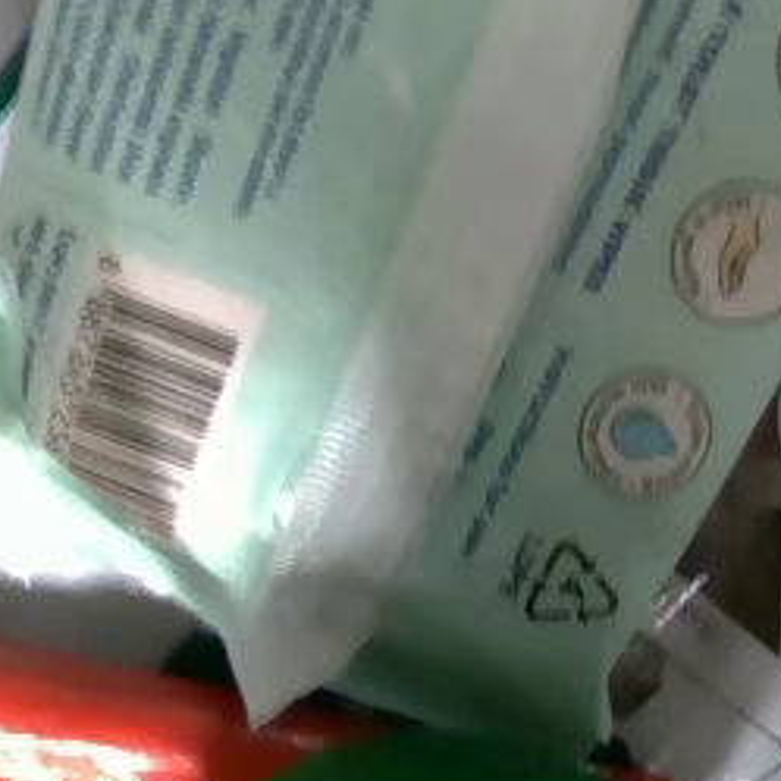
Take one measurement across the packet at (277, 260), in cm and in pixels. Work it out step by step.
True size ≈ 4.7 cm
Edges: (6, 168), (505, 338)
Apparent size = √((505 − 6)² + (338 − 168)²) = 527 px
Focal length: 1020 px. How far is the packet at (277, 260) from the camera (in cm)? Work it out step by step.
Depth = focal length × true size ÷ apparent size = 1020 × 4.7 ÷ 527 = 9.1 cm
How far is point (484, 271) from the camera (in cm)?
9.5
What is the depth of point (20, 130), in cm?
9.0
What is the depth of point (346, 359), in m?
0.096
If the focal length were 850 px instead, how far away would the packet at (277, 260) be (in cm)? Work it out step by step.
Depth = focal length × true size ÷ apparent size = 850 × 4.7 ÷ 527 = 7.6 cm
